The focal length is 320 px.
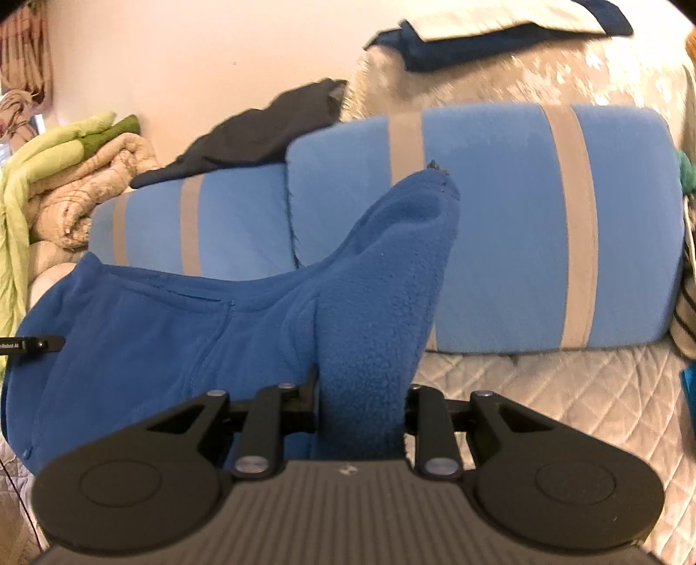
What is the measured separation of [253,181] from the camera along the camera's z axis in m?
0.488

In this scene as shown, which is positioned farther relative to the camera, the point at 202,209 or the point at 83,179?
the point at 83,179

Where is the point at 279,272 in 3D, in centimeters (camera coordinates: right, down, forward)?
(-10.4, -3.2, 49.7)

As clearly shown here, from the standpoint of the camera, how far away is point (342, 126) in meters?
0.422

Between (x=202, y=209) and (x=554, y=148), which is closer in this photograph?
(x=554, y=148)

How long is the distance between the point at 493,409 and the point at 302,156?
1.452ft

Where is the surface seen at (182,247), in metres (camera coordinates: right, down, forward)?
(-0.291, -0.081, 0.522)

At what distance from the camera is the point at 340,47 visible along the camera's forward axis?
1.934ft

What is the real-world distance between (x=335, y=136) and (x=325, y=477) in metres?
0.445

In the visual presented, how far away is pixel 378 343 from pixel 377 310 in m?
0.013

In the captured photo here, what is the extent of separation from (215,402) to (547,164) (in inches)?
15.71

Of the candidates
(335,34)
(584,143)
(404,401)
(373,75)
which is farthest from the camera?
(335,34)

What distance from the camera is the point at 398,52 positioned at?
40.1 centimetres

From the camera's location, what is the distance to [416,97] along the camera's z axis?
43.1cm

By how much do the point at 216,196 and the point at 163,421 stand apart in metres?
0.501

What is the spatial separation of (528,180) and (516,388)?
0.254m

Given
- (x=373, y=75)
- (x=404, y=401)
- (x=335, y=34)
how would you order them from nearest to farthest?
(x=404, y=401), (x=373, y=75), (x=335, y=34)

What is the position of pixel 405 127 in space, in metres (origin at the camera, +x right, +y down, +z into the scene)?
(0.077, -0.215, 0.376)

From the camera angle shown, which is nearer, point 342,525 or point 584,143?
point 342,525

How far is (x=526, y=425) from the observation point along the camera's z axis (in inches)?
2.76

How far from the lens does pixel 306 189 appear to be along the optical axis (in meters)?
0.444

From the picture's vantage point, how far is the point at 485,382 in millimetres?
388

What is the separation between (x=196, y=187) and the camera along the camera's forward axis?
0.505m
